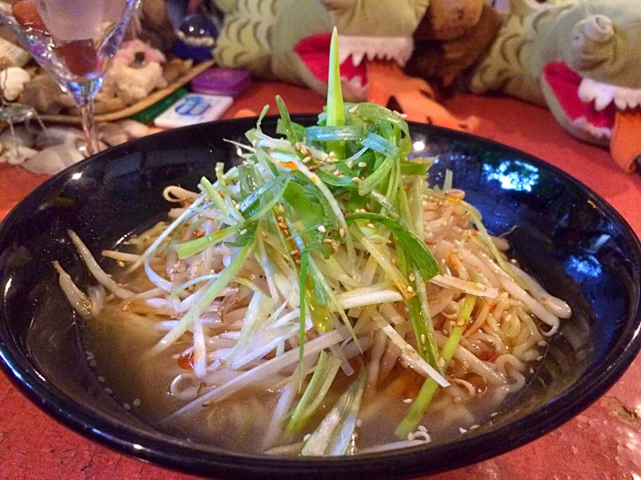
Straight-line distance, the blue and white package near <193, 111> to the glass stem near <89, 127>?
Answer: 3.5 in
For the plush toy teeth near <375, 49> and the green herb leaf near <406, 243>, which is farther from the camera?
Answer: the plush toy teeth
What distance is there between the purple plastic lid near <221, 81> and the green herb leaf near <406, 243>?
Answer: 9.3 in
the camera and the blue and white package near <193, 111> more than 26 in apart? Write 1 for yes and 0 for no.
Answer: 0
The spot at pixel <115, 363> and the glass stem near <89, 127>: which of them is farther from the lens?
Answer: the glass stem near <89, 127>
